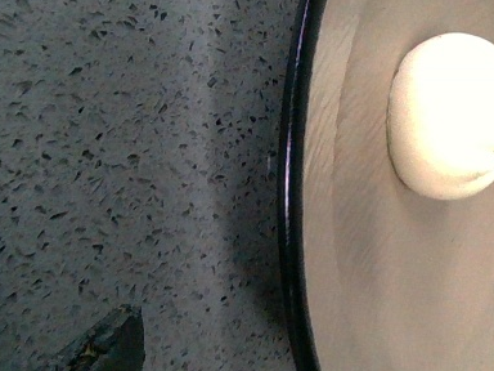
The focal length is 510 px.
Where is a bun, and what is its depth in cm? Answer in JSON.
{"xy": [454, 115], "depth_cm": 16.0}
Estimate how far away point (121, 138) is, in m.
0.122
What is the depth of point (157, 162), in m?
0.131
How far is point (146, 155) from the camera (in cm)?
12.8
